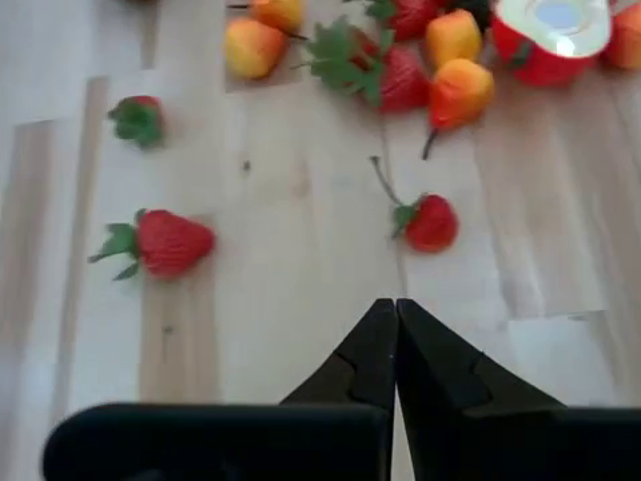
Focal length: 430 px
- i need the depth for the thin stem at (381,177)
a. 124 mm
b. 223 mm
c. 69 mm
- b. 223 mm
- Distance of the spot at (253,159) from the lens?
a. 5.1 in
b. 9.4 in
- b. 9.4 in
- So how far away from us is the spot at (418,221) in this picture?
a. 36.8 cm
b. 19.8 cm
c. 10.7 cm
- b. 19.8 cm
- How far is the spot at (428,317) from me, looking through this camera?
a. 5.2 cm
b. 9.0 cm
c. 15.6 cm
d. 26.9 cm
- b. 9.0 cm
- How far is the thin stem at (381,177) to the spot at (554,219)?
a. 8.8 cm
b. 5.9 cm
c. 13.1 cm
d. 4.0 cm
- a. 8.8 cm
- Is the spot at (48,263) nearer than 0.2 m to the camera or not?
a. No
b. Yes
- a. No
